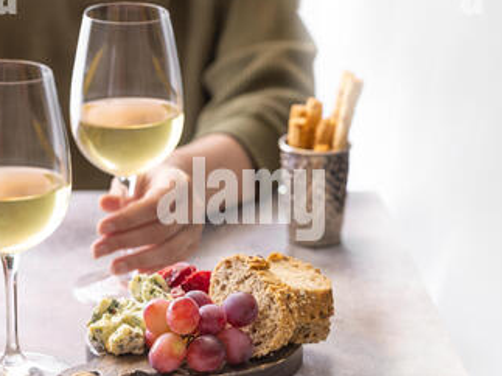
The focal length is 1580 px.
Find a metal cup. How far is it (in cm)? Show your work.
Location: (314, 191)
Endpoints: (308, 149), (320, 246)
Size in pixels = sqrt((320 - 308)^2 + (246 - 149)^2) = 98 px
Real size: about 8.1 cm
Depth = focal length * real size / size in pixels = 1580 * 8.1 / 98 = 130.6 cm
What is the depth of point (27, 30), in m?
1.54
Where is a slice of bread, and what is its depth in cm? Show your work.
Location: (277, 299)
Endpoints: (216, 264), (330, 327)
Size in pixels = sqrt((330 - 216)^2 + (327 - 264)^2) = 130 px
Real size: about 8.8 cm
Depth = focal length * real size / size in pixels = 1580 * 8.8 / 130 = 107.0 cm
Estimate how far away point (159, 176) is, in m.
1.30
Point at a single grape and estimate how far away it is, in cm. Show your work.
Location: (167, 353)
Endpoints: (157, 370), (176, 334)
Size in pixels = sqrt((176 - 157)^2 + (370 - 334)^2) = 41 px
Real size: about 2.6 cm
Depth = focal length * real size / size in pixels = 1580 * 2.6 / 41 = 100.2 cm
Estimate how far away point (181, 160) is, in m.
1.35
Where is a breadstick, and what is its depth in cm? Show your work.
Location: (345, 109)
Endpoints: (338, 149), (352, 73)
Size in pixels = sqrt((352 - 338)^2 + (149 - 73)^2) = 77 px
Real size: about 6.5 cm
Depth = focal length * real size / size in pixels = 1580 * 6.5 / 77 = 133.4 cm
